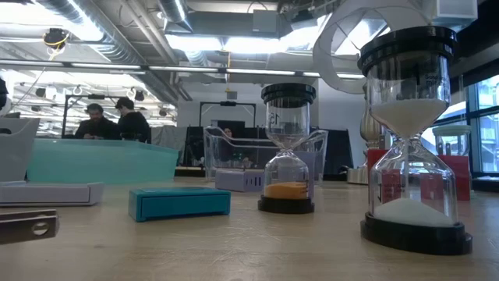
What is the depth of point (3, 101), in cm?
41.0
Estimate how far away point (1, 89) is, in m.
0.40
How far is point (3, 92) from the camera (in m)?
0.40
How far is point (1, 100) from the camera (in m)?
0.41
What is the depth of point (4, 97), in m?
0.41
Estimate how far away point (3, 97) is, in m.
0.41
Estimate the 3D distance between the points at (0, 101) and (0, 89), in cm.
2.0
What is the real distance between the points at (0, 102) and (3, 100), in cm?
0.7
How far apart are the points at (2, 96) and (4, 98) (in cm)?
0.4
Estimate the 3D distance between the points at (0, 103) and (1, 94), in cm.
1.4
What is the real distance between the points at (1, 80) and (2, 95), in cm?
2.3
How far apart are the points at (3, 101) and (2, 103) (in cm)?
0.3
